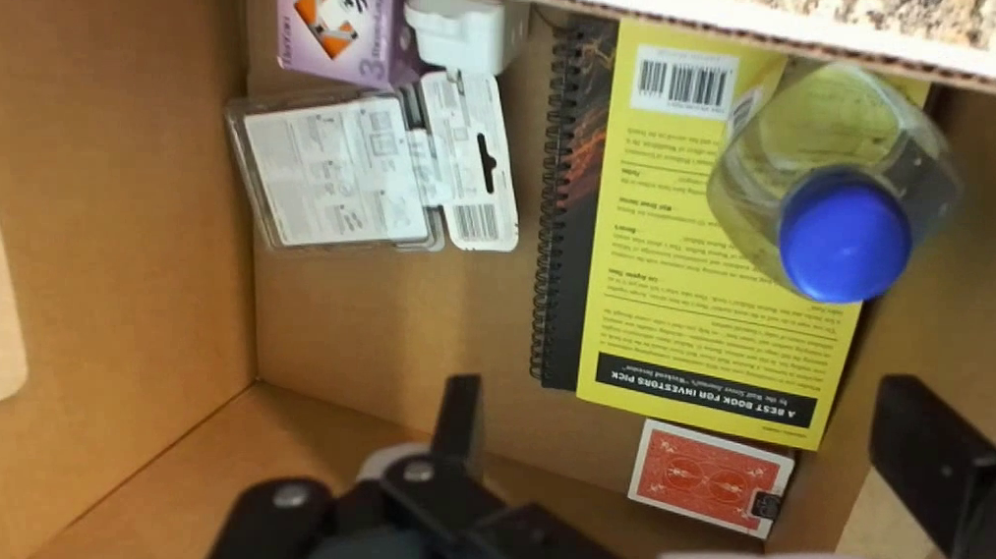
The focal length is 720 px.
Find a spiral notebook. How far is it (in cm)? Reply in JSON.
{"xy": [586, 39], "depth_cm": 36.9}
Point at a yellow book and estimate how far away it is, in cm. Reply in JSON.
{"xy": [713, 354], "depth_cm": 38.9}
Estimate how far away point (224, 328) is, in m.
0.491
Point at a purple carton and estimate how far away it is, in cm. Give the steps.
Position in the image: (345, 34)
Opposite edges: (279, 33), (412, 33)
Apparent size = 412 - 279 = 133 px
Real size ≈ 6.5 cm
Distance from the camera = focal length × real size / apparent size = 720 × 6.5 / 133 = 35.2 cm
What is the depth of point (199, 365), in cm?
47.2
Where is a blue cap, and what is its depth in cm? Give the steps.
Position in the image: (844, 243)
Opposite edges: (845, 168), (845, 302)
Apparent size = 302 - 168 = 134 px
Real size ≈ 3.3 cm
Distance from the camera = focal length × real size / apparent size = 720 × 3.3 / 134 = 17.7 cm
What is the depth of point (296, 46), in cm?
35.6
